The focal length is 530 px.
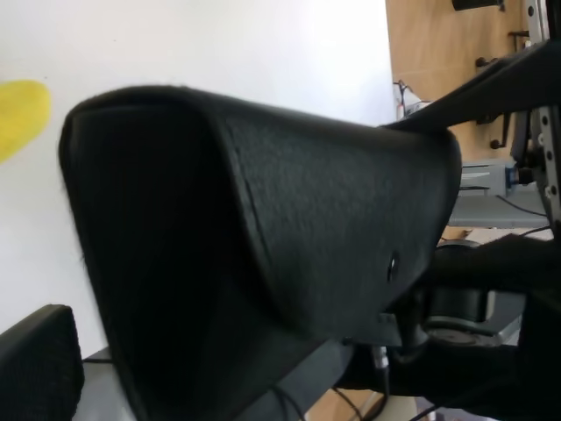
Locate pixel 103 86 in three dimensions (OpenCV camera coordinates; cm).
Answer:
(-13.7, -9.6, 41.3)

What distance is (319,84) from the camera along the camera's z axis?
68.1cm

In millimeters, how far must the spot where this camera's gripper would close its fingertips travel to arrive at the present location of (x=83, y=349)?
325

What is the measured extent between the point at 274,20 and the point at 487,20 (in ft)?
12.17

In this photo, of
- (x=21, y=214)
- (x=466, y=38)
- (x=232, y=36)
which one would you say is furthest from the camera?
(x=466, y=38)

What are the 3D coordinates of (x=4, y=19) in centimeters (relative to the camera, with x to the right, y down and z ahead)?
(-18.1, -12.5, 35.0)

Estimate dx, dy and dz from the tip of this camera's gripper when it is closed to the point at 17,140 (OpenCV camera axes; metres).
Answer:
(-0.168, -0.072, 0.214)

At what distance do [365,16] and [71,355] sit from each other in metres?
0.76

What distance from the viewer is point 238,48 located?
1.794 ft

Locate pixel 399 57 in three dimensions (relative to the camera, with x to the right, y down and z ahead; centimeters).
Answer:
(55.5, -73.8, 257.4)

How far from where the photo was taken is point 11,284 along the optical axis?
35.5 cm

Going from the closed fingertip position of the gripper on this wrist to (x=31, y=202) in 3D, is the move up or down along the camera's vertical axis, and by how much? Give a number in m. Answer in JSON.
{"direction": "up", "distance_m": 0.034}

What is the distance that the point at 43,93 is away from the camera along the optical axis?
1.194 feet

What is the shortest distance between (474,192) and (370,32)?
1.788 ft

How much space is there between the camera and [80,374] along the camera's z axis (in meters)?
0.12

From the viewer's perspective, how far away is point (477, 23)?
11.896 ft

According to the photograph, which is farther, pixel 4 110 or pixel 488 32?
pixel 488 32

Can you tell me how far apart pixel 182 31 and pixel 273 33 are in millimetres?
143

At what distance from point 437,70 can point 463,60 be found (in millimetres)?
491

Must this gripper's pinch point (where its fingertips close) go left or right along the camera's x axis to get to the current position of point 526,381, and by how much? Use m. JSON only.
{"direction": "right", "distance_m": 0.049}

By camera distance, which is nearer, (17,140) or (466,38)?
(17,140)

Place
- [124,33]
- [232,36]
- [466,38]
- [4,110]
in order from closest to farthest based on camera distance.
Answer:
[4,110]
[124,33]
[232,36]
[466,38]

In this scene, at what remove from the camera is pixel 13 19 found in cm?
35.5

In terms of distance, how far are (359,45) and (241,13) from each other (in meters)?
0.27

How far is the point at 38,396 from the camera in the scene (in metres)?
0.10

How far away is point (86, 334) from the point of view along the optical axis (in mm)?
400
